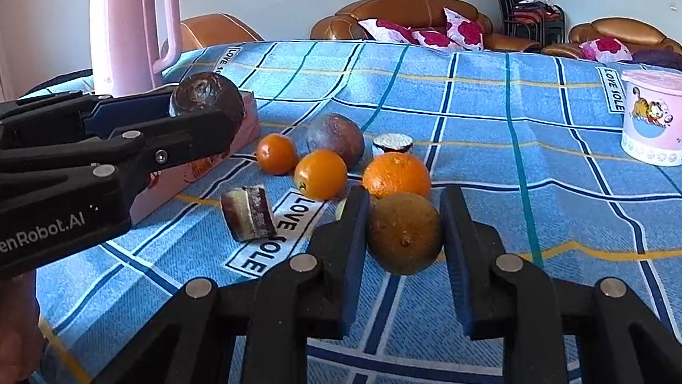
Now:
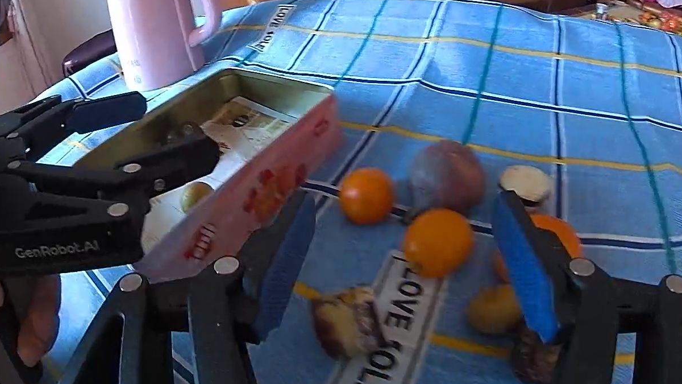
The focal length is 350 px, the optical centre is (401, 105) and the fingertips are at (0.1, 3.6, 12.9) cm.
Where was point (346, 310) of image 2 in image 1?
[242, 191]
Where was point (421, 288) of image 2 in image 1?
[307, 208]
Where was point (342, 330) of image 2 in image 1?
[238, 204]
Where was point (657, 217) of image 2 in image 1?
[516, 171]
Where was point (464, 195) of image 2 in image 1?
[344, 146]
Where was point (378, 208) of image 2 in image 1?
[282, 158]
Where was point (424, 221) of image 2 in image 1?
[309, 157]
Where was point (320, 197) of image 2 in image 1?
[243, 162]
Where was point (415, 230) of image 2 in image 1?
[303, 163]
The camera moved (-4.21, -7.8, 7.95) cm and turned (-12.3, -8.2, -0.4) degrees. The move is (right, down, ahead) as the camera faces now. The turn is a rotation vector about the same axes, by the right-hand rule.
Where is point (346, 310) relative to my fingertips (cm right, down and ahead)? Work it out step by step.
Match in image 1: (242, 191)
Lens distortion: too large to triangulate
Depth ≈ 13.0 cm
Right of the camera ≈ -2.4 cm
Down from the camera ≈ 8.8 cm
Offset = (right, down, depth) − fingertips = (-2.4, 8.8, 13.0) − (0.1, 3.6, 12.9) = (-2.5, 5.2, 0.1) cm
Is that point where the fingertips would close? no
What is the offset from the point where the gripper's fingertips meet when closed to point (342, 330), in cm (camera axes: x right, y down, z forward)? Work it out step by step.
Match in image 1: (238, 204)
Lens distortion: too large to triangulate
Depth ≈ 12.4 cm
Right of the camera ≈ -2.5 cm
Down from the camera ≈ 9.5 cm
Offset = (right, down, depth) − fingertips = (-2.5, 9.5, 12.4) − (0.1, 3.6, 12.9) = (-2.6, 5.9, -0.5) cm
Is that point where the fingertips would close? no
